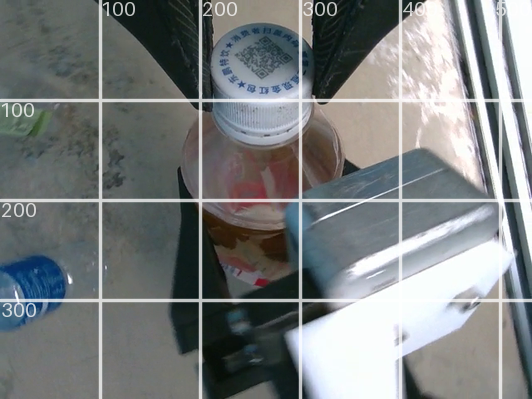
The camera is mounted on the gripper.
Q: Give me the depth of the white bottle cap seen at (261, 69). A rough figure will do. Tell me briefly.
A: Estimated at 86 mm.
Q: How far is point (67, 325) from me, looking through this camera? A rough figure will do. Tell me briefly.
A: 430 mm from the camera.
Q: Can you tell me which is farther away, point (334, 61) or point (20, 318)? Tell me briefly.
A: That would be point (20, 318).
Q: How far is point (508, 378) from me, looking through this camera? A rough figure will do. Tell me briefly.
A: Approximately 331 mm.
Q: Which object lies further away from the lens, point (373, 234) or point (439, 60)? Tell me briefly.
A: It's point (439, 60).
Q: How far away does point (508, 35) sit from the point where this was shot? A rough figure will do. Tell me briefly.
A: The depth is 294 mm.
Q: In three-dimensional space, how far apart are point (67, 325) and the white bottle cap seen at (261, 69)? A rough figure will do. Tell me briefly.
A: Close to 478 mm.
